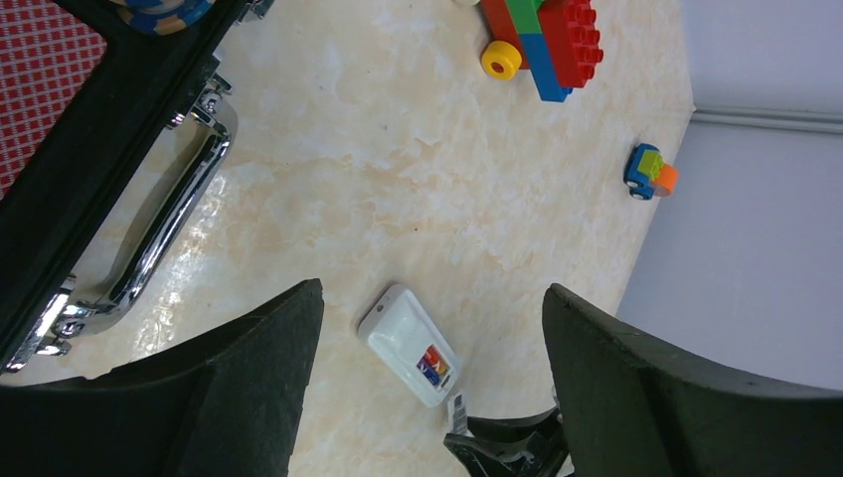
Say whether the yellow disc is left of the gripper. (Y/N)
N
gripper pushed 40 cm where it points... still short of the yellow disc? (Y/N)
N
